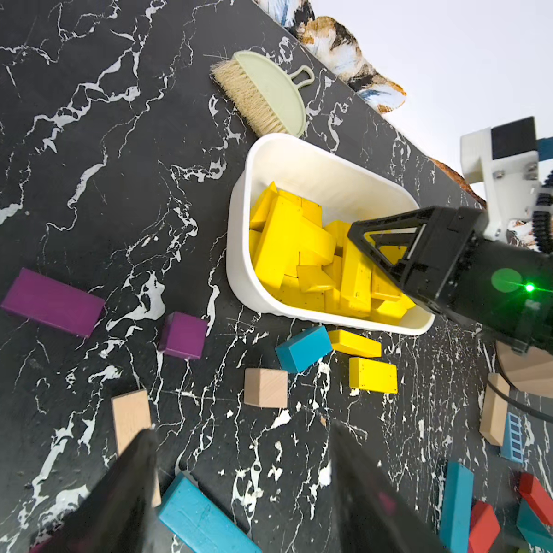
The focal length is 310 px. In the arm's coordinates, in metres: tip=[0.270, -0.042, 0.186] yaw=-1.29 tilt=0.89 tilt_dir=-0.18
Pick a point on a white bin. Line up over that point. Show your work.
White bin: pixel (239, 215)
Where the gripper would land: (141, 404)
Gap right in the picture ≈ 0.059 m
Gap up in the picture ≈ 0.139 m
Picture right, in the arm's axes = (cos(yaw), sin(yaw)) = (cos(-1.29), sin(-1.29)) = (0.277, -0.961)
Picture up, in the arm's axes = (-sin(yaw), cos(yaw)) = (0.961, 0.277)
Move = gap right × picture right + gap up × picture up = 0.059 × (0.277, -0.961) + 0.139 × (0.961, 0.277) = (0.150, -0.018) m
New position = tip + move = (0.270, -0.042) + (0.150, -0.018) = (0.420, -0.060) m
Distance to move = √(0.150² + (-0.018)²) = 0.151 m
Lined up before moving (within 0.02 m)? 0.151 ≥ 0.02, so no
